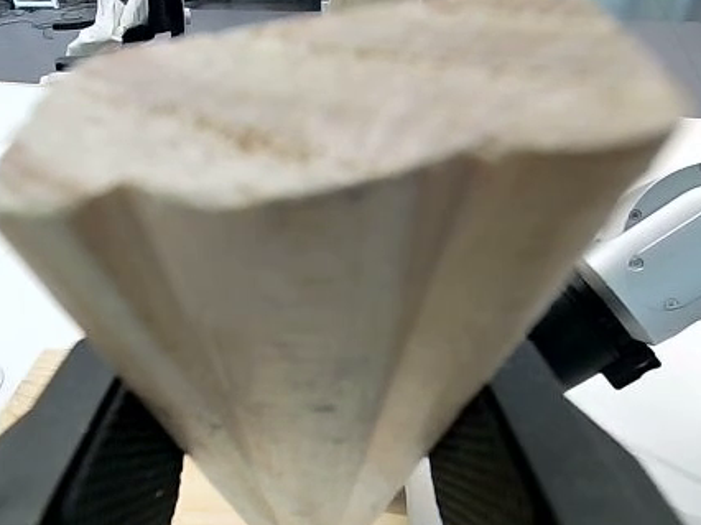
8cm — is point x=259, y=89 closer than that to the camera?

yes

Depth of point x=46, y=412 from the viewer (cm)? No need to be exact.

6cm

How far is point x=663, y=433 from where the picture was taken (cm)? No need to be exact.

30cm

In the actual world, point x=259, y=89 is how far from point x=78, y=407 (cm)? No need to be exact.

4cm

